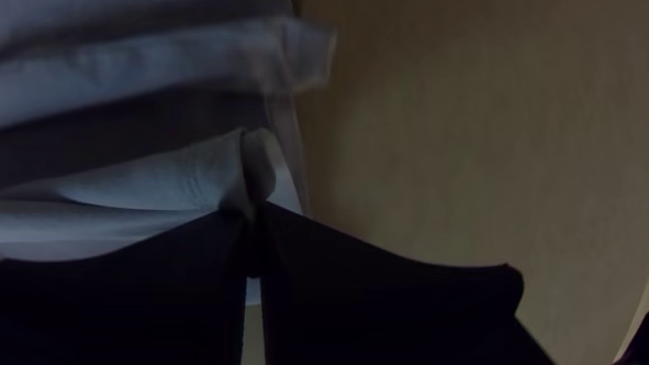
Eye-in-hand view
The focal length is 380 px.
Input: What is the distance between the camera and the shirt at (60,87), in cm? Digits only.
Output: 12.4
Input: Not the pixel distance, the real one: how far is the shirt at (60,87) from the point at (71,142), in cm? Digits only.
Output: 2.5
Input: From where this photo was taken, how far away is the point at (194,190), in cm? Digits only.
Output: 10.6
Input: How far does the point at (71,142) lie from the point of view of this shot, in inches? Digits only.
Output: 5.3
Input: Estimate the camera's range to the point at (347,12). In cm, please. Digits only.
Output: 14.8
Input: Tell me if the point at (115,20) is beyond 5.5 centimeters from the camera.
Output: yes
